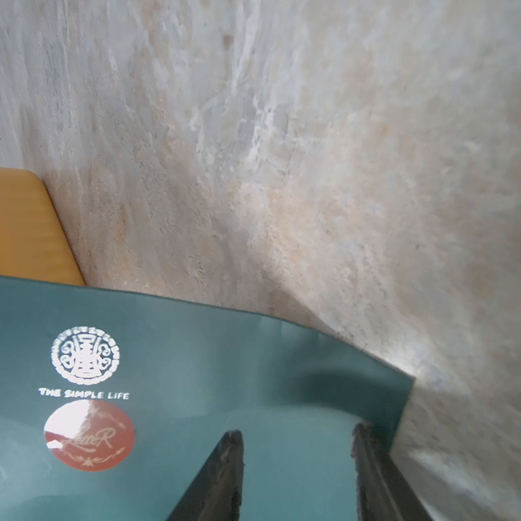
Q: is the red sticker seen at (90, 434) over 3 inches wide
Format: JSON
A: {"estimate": false}
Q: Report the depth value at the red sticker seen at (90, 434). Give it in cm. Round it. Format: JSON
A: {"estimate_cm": 12}
